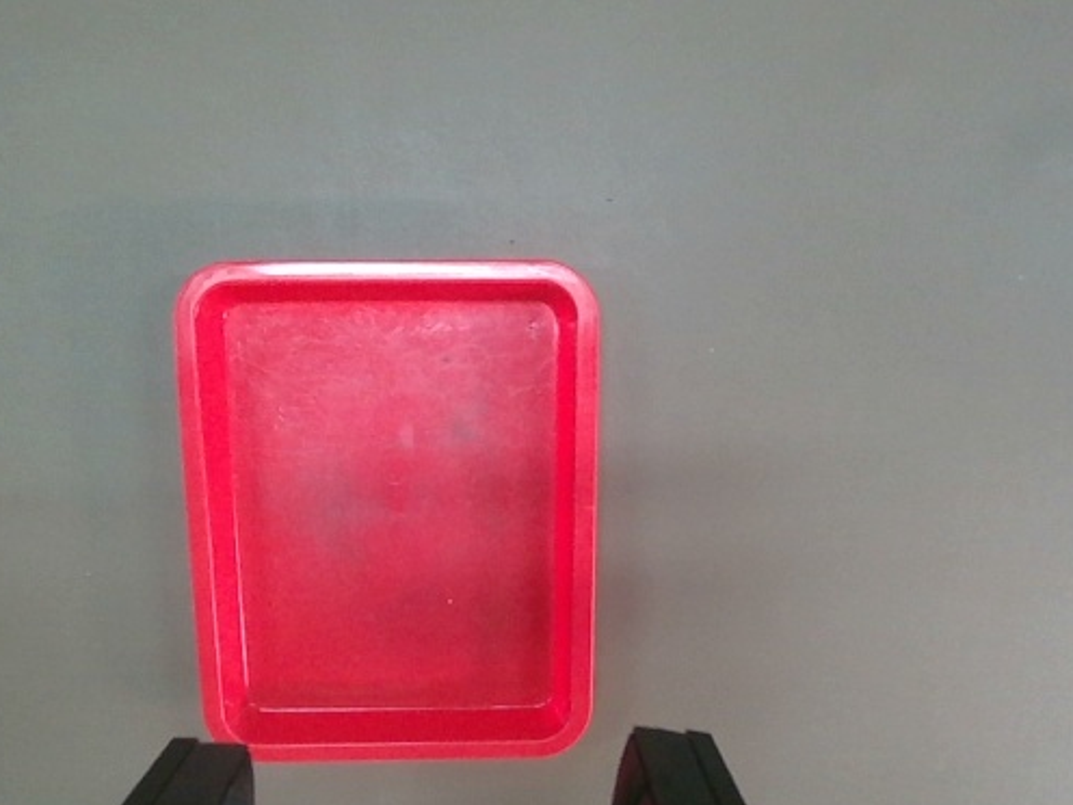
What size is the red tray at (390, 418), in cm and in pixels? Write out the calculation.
Real span ≈ 33.1 cm
Opposite edges: (386, 262), (392, 756)
Apparent span = √((392 − 386)² + (756 − 262)²) = 494 px
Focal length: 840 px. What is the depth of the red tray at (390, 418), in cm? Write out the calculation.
Depth = focal length × real span ÷ apparent span = 840 × 33.1 ÷ 494 = 56.3 cm
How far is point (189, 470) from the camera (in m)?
0.535
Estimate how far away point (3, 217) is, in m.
0.528
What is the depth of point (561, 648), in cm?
58.4
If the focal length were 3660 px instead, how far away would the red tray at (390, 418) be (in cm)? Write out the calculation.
Depth = focal length × real span ÷ apparent span = 3660 × 33.1 ÷ 494 = 245.2 cm
